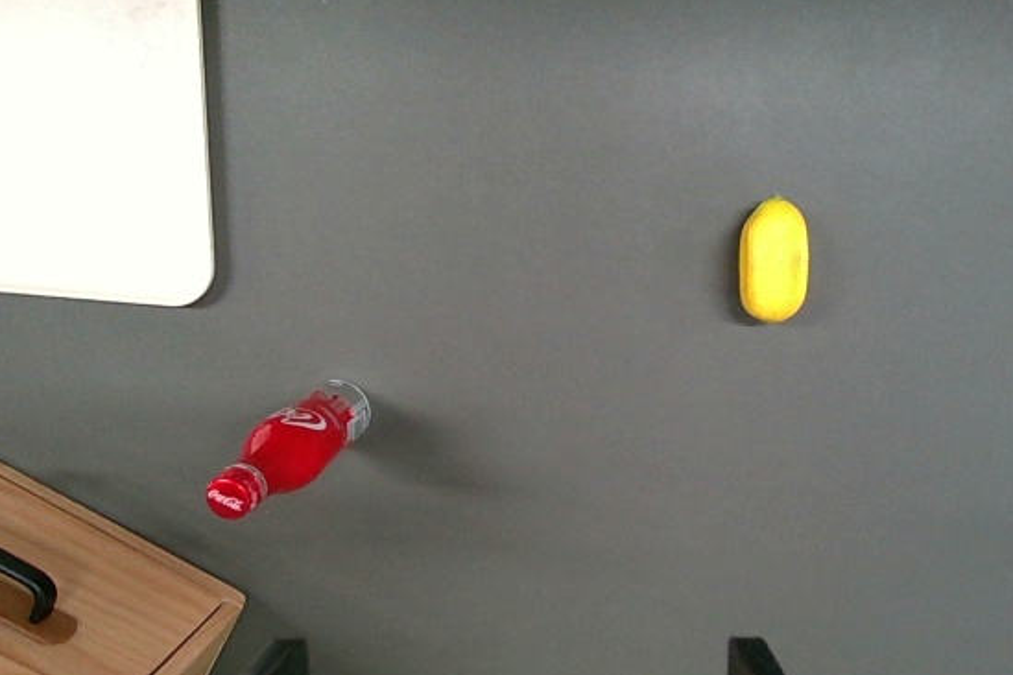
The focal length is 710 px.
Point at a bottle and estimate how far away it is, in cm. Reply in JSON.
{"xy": [290, 449], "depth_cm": 46.0}
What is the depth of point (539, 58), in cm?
50.2
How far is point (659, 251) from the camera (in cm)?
53.6
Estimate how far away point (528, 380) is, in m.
0.57
